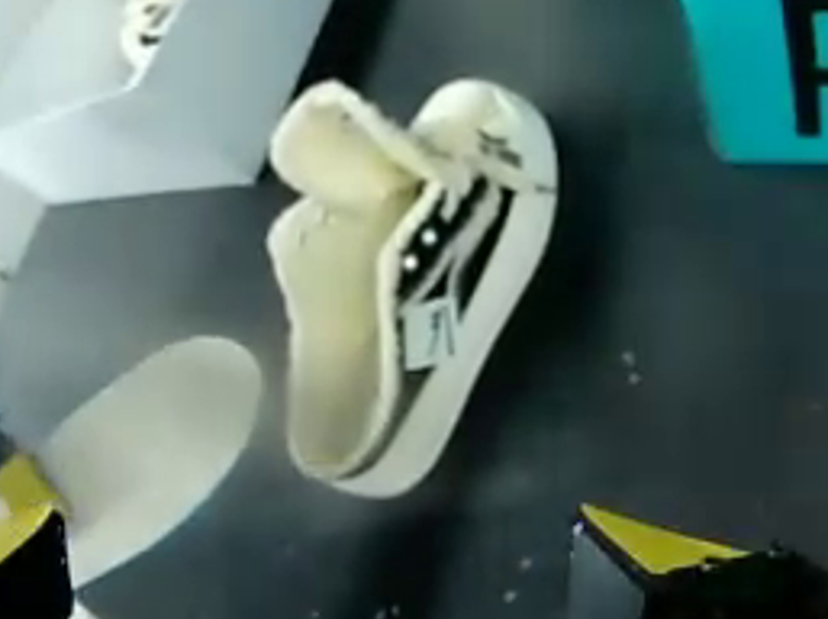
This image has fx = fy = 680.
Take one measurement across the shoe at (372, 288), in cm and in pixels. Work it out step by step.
Physical span ~ 13.5 cm
Endpoints: (281, 288), (523, 288)
Span in pixels = 523 - 281 = 242 px
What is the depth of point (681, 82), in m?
0.370
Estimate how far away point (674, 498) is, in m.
0.280
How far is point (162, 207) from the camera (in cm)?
65.2
